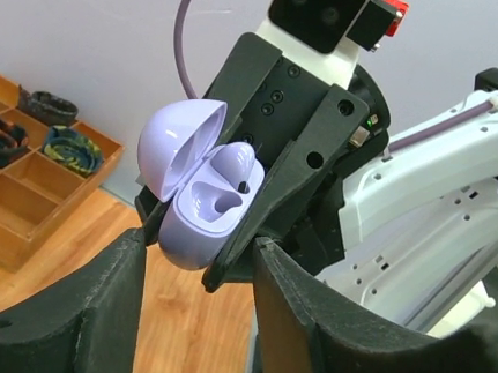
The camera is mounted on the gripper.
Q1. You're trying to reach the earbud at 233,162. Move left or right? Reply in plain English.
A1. With respect to the fingers, the earbud at 233,162 is located on the right.

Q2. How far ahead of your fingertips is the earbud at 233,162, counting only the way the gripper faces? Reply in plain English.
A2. Measured along the approach axis, the fingertips are short of the earbud at 233,162 by 1.8cm.

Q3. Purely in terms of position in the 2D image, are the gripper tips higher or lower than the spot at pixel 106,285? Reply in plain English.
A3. In the 2D image, the gripper tips appear higher than the spot at pixel 106,285.

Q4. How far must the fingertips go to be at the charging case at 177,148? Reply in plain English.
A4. The gap between the jaw tips and the charging case at 177,148 is about 3.8cm.

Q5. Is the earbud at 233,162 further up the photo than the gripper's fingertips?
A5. Yes.

